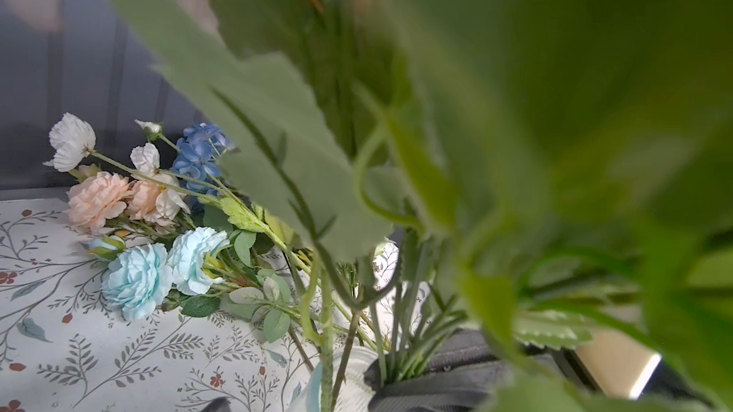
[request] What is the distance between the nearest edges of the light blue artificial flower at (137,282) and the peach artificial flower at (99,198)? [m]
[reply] 0.06
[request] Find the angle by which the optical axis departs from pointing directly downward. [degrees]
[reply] 66
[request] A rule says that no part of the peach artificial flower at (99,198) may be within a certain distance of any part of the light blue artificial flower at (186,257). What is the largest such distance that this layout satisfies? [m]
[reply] 0.08
